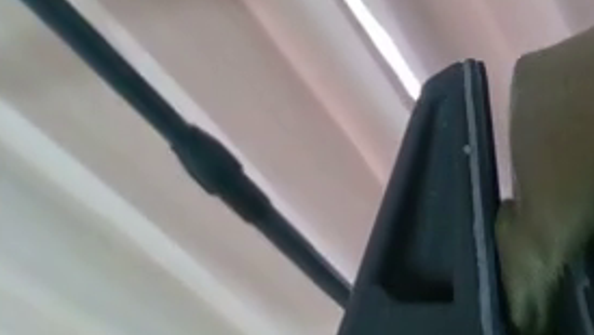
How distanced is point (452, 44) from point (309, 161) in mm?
264

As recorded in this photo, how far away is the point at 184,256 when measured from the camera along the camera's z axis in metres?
1.13

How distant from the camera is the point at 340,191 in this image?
3.383 feet

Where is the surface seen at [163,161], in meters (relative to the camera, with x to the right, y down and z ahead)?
(-0.168, -0.010, 0.970)

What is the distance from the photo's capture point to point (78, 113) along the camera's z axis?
91.2cm

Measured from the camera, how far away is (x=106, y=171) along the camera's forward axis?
982 millimetres

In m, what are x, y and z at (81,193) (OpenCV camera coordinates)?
(-0.283, 0.032, 1.031)

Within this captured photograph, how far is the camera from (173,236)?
108.6 cm

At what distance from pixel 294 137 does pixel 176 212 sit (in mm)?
209

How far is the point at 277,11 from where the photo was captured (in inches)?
32.18

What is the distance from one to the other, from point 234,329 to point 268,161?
1.445 feet

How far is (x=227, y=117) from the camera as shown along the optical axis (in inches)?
36.10

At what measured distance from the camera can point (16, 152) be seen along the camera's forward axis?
38.26 inches

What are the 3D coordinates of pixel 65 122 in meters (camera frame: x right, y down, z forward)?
(-0.271, -0.057, 0.919)

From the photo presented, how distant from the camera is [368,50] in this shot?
0.83 metres
